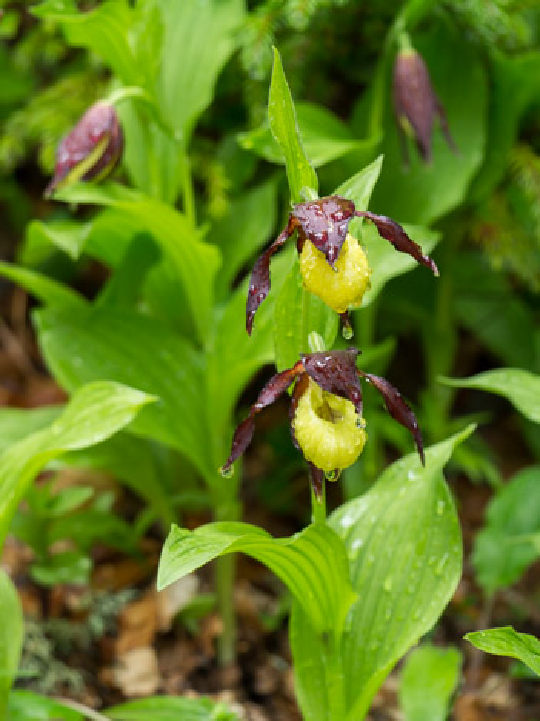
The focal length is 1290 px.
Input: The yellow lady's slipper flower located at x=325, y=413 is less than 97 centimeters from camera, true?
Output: yes
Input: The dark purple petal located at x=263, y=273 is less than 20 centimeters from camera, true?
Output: no
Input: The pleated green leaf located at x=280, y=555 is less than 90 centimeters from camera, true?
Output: yes
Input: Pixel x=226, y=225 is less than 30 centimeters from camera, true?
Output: no
